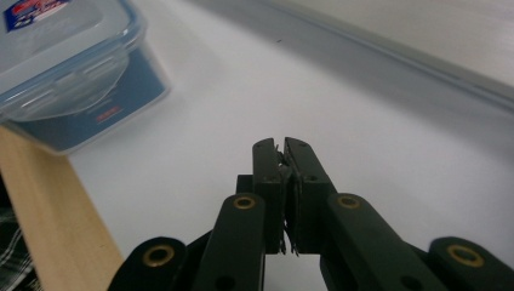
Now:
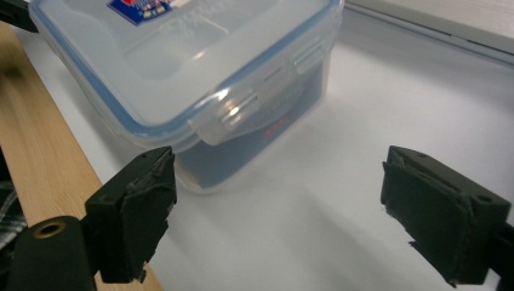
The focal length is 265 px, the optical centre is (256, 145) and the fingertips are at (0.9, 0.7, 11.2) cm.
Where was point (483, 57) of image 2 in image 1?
[490, 103]
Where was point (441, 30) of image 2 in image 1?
[451, 74]
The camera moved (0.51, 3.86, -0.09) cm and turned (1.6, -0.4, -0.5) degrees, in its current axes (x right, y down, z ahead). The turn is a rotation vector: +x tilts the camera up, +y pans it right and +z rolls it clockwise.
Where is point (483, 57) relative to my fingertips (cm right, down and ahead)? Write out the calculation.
Match in image 1: (490, 103)
Lens distortion: small
Without the rotation = (490, 103) rotated by (-1.6, 0.4, 0.5) degrees = (493, 112)
Parallax in y = 112 - 57 = 55 px
Pixels from centre = 112 - 145 = -33 px
Depth = (focal length * move down - pixels from centre * move ahead) / parallax = (265 * 3.86 - (-33) * (-0.09)) / 55 = (1022.9 - 2.97) / 55 = 1019.93 / 55 = 18.5 cm
Right of the camera ≈ 16.0 cm
Down from the camera ≈ -6.2 cm
Offset = (right, down, depth) - fingertips = (16.0, -6.2, 18.5) - (0.9, 0.7, 11.2) = (15.1, -6.9, 7.3) cm
If I closed now, would that point be between the fingertips? no
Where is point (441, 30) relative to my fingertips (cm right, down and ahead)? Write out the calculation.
Match in image 1: (451, 74)
Lens distortion: small
Without the rotation = (451, 74) rotated by (-1.6, 0.4, 0.5) degrees = (453, 83)
Parallax in y = 83 - 30 = 53 px
Pixels from centre = 83 - 145 = -62 px
Depth = (focal length * move down - pixels from centre * move ahead) / parallax = (265 * 3.86 - (-62) * (-0.09)) / 53 = (1022.9 - 5.58) / 53 = 1017.32 / 53 = 19.2 cm
Right of the camera ≈ 13.6 cm
Down from the camera ≈ -8.4 cm
Offset = (right, down, depth) - fingertips = (13.6, -8.4, 19.2) - (0.9, 0.7, 11.2) = (12.7, -9.1, 8.0) cm
If I closed now, would that point be between the fingertips? no
